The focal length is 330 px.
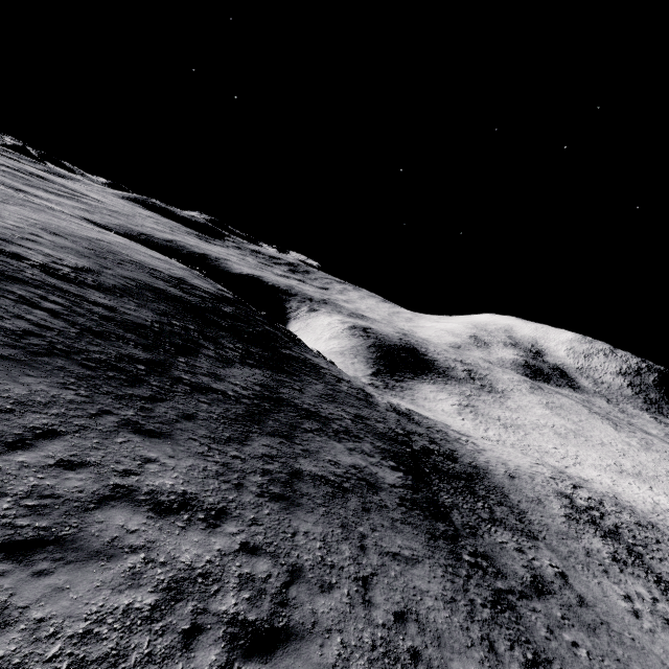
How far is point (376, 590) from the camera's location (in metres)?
8.63

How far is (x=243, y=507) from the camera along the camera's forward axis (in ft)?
28.3

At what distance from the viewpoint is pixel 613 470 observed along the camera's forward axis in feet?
175

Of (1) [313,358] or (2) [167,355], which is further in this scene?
(1) [313,358]

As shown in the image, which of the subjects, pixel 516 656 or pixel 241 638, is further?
pixel 516 656

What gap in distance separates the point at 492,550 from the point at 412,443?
8.98m

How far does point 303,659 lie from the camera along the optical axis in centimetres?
589

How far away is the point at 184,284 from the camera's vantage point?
2619cm

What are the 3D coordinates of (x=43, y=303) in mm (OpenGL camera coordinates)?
(-10777, 1142, -12383)

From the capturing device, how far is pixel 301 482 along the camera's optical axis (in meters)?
11.4

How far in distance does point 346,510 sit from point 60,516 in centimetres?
815

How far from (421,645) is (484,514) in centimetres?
1347

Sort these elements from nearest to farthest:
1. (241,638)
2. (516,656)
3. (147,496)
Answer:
(241,638)
(147,496)
(516,656)

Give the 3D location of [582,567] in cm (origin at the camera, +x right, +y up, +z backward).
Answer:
(1423, -1333, -1917)

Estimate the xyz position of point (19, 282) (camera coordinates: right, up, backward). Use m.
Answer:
(-12.06, 1.98, -12.80)

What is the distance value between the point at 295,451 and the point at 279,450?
0.87 m

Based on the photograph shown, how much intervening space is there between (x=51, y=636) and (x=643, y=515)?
49.3 m

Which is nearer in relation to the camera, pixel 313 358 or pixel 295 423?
pixel 295 423

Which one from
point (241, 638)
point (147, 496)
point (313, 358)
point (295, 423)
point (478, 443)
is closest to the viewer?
point (241, 638)

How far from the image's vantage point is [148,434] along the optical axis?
30.1ft

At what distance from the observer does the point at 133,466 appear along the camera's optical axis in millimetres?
7801

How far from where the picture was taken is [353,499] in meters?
12.5

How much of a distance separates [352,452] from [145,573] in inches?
465
